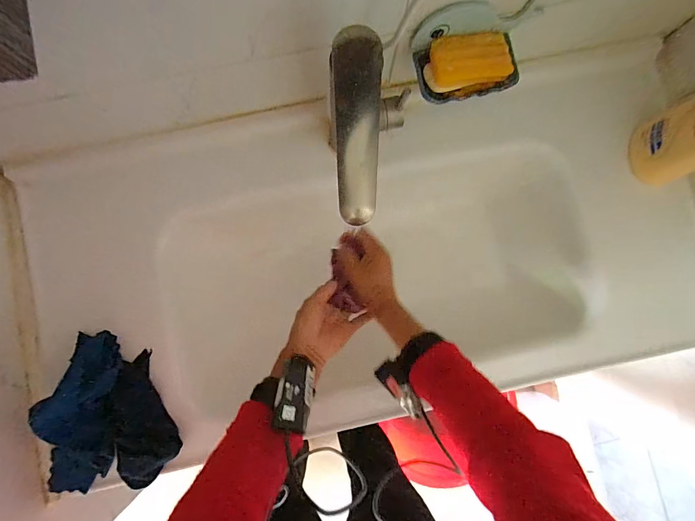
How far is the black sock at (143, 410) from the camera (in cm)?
49.9
